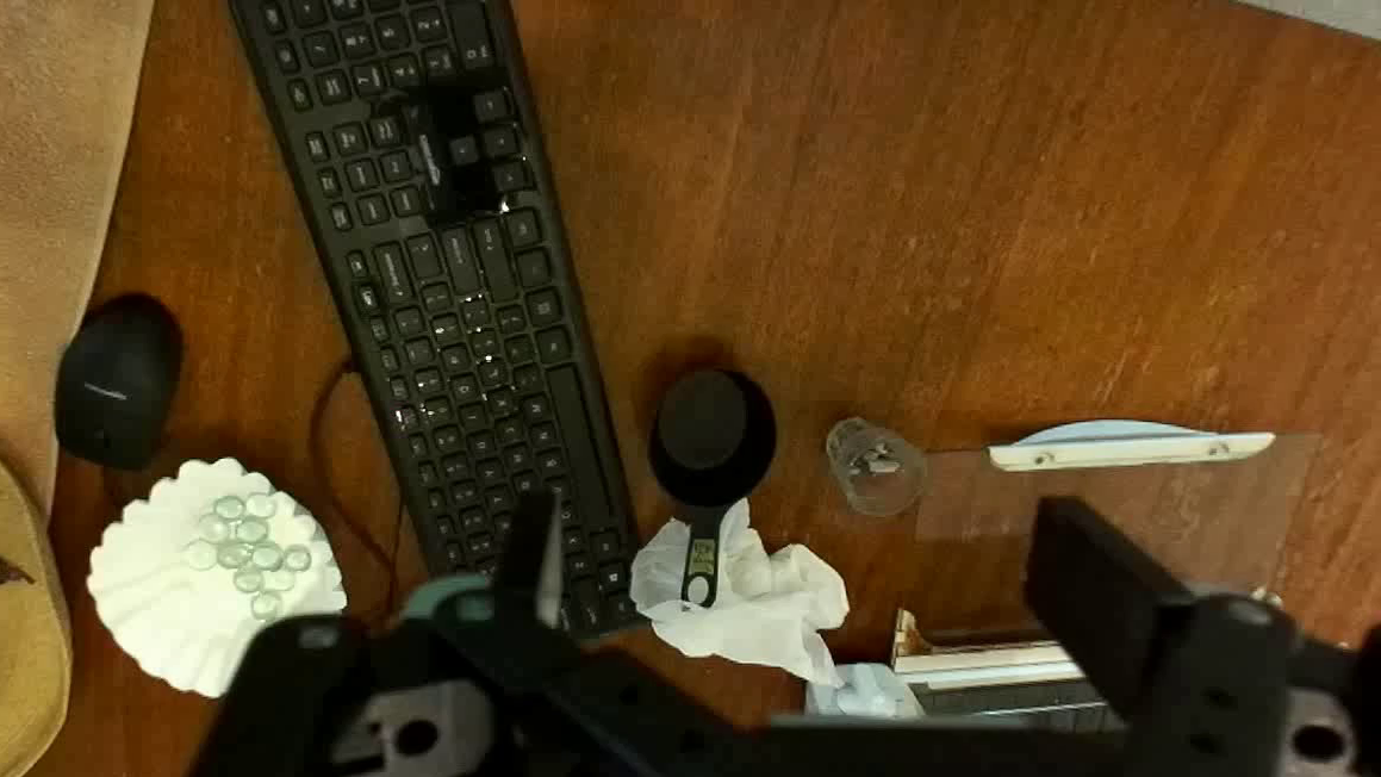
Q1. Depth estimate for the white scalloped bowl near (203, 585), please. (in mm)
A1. 567 millimeters

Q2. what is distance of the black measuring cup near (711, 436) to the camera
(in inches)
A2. 22.3 inches

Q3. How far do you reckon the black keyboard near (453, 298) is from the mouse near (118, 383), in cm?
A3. 19.5 centimeters

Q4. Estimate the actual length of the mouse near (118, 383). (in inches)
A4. 4.1 inches

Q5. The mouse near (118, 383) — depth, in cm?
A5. 49.6 centimeters

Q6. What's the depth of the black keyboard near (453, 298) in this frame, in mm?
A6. 503 millimeters

